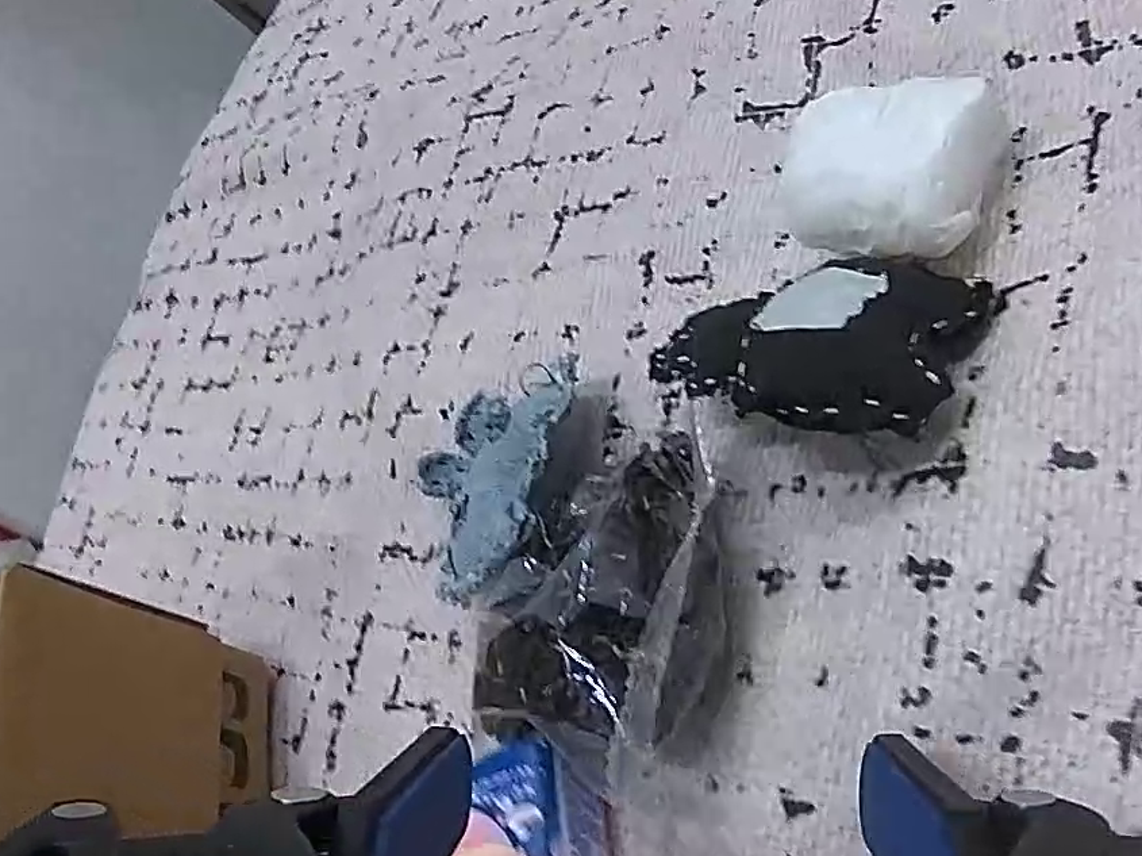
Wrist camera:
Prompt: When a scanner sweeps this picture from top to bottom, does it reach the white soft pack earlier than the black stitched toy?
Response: yes

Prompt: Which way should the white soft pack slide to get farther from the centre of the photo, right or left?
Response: right

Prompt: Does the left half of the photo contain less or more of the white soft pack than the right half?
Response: less

